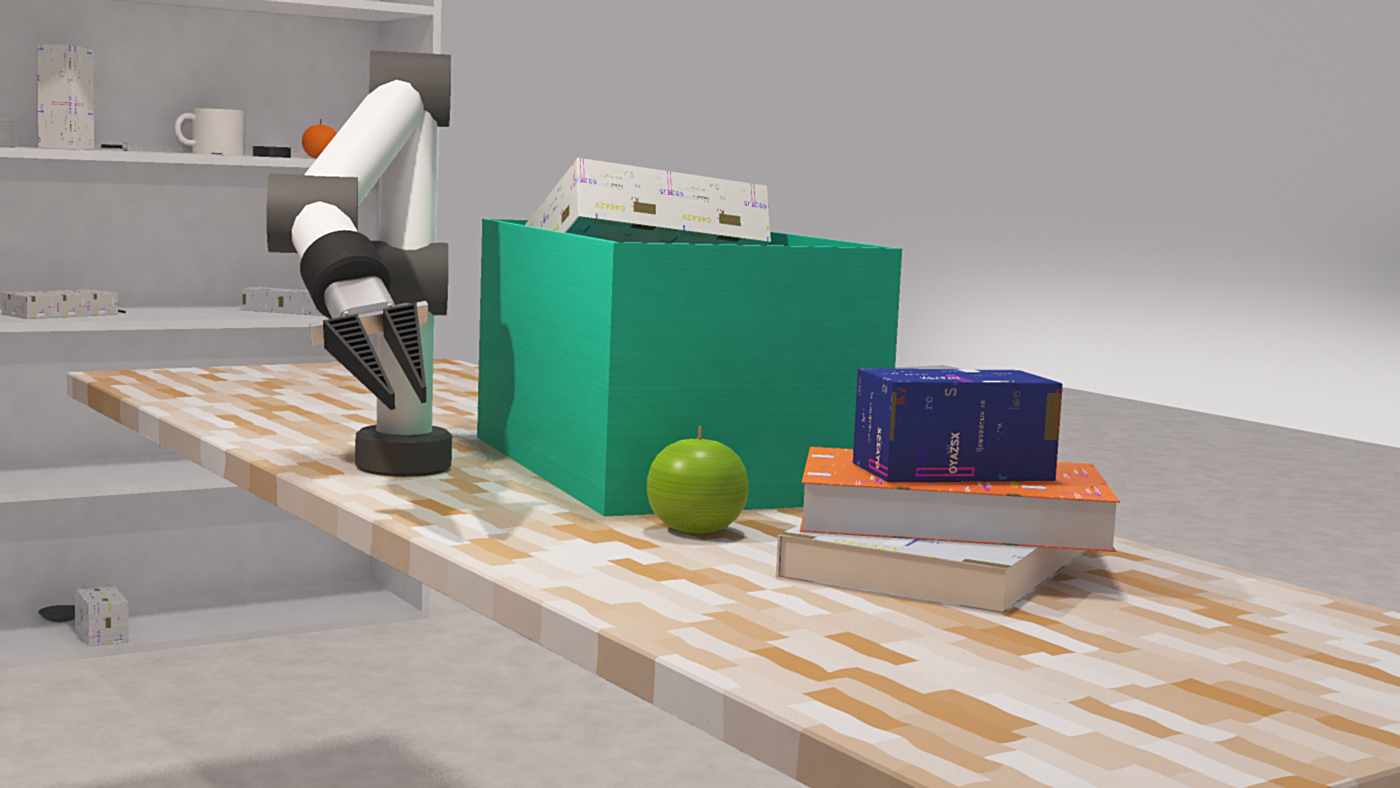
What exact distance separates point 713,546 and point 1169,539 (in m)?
3.219

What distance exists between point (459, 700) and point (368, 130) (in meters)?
1.537

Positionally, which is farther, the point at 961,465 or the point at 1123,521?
the point at 1123,521

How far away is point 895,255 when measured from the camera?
1.422 m

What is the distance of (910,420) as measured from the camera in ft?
3.895

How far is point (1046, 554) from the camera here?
47.12 inches

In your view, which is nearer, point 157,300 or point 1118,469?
point 157,300

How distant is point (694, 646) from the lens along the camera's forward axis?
3.291 ft

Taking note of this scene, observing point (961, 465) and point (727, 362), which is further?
point (727, 362)

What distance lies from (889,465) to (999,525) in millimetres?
87

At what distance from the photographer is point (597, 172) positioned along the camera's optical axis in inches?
60.44

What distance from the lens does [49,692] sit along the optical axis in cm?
273.0

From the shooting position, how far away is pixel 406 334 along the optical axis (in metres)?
1.261

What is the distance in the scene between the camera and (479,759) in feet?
8.245

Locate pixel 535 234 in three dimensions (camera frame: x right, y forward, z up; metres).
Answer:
(-0.147, 1.507, 0.143)

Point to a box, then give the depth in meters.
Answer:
[956,425], 1.197 meters

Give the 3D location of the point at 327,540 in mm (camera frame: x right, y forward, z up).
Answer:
(-755, 3407, -297)

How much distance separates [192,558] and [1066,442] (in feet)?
10.887
